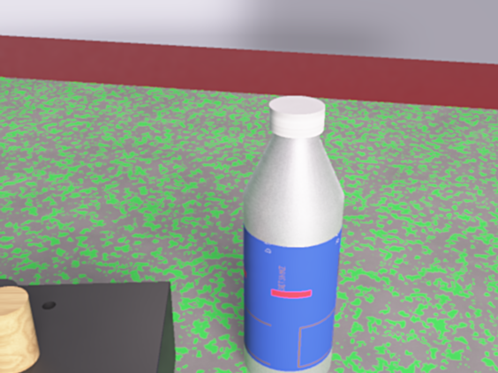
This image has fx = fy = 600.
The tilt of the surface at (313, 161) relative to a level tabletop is 65 degrees.
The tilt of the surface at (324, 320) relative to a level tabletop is 90 degrees.
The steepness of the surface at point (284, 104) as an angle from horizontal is 0 degrees.
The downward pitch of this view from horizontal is 27 degrees.
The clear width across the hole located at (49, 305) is 0.8 centimetres.
